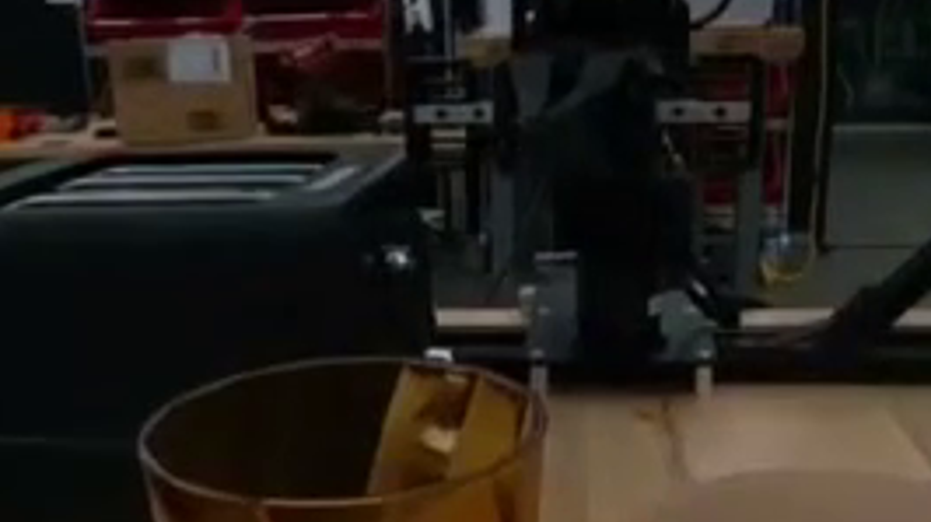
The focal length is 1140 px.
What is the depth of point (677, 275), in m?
0.750
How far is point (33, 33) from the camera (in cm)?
400.0
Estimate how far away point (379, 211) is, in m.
0.555
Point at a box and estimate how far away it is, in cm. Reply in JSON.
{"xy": [180, 78], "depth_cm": 273.8}
